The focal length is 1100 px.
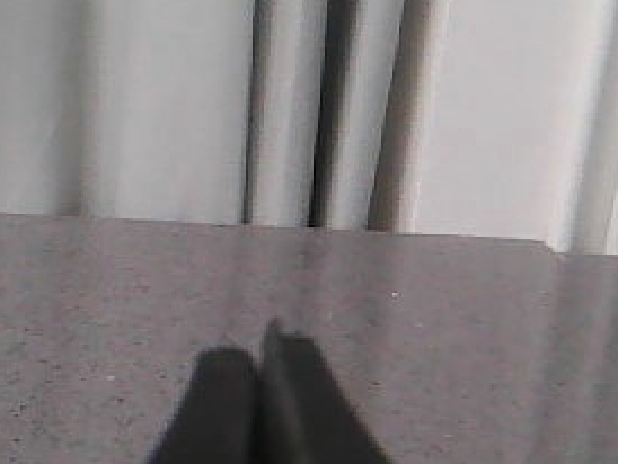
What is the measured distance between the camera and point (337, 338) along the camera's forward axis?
0.668 metres

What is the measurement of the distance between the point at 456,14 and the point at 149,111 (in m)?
0.237

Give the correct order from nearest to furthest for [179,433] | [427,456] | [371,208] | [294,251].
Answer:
1. [179,433]
2. [427,456]
3. [294,251]
4. [371,208]

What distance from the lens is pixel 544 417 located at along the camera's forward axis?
0.610 meters

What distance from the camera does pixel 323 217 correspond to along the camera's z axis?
864 millimetres

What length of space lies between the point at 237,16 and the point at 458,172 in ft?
0.703

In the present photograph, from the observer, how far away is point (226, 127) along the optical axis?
0.803m

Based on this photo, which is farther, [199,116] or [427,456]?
[199,116]

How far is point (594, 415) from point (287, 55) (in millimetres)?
331

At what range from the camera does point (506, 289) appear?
2.555 feet

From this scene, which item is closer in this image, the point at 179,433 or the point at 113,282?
the point at 179,433

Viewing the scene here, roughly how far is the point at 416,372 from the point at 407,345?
33 mm

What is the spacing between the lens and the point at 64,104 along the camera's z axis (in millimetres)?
789

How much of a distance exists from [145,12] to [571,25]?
318mm

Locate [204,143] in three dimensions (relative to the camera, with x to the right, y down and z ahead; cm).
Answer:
(-7.7, -6.5, 80.9)

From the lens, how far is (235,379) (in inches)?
4.11

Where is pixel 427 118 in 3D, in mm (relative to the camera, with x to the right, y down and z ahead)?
(90, -86, 835)

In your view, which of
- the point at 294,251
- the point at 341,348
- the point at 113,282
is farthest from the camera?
the point at 294,251

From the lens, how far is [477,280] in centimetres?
78.6

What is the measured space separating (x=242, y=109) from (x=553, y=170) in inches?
9.89

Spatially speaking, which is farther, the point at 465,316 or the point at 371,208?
the point at 371,208

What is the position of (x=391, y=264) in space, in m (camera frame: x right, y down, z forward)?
(0.058, 0.023, 0.794)

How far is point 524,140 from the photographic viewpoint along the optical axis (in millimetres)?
855
